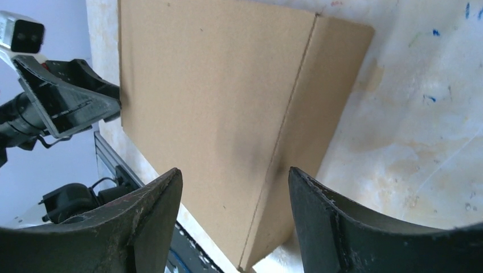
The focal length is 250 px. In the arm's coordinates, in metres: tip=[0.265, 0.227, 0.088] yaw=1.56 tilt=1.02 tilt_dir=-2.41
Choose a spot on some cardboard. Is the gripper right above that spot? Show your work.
Cardboard: pixel (240, 67)
Going straight down, the gripper lands at: (253, 166)
Error right in the image ≈ -0.011 m
Error up in the image ≈ 0.062 m
Image right, in the arm's axes = (cos(yaw), sin(yaw)) = (cos(1.56), sin(1.56)) = (0.011, 1.000)
Image up, in the arm's axes = (-sin(yaw), cos(yaw)) = (-1.000, 0.011)
Move = error right * image right + error up * image up = -0.011 * (0.011, 1.000) + 0.062 * (-1.000, 0.011) = (-0.062, -0.010) m
Goal = tip + move = (0.265, 0.227) + (-0.062, -0.010) = (0.203, 0.217) m
Length of the move = sqrt((-0.062)^2 + (-0.010)^2) = 0.063 m
Lined up (within 0.02 m)? 0.063 >= 0.02, so no
